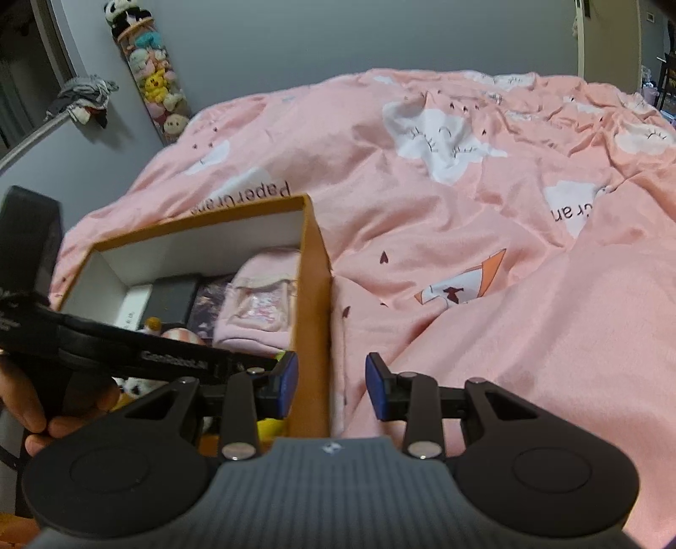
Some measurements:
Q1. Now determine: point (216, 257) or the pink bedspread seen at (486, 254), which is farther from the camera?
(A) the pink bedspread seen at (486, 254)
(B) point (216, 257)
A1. (B)

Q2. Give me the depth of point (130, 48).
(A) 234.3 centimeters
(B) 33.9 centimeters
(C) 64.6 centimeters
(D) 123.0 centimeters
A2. (D)

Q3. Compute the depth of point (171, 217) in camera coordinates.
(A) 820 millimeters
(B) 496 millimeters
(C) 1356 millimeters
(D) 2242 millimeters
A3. (B)

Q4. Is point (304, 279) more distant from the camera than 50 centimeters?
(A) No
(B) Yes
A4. (A)

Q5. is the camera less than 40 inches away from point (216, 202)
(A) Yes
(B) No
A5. (A)

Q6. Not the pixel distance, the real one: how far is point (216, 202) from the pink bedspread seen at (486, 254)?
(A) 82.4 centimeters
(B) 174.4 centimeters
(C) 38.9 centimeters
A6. (C)

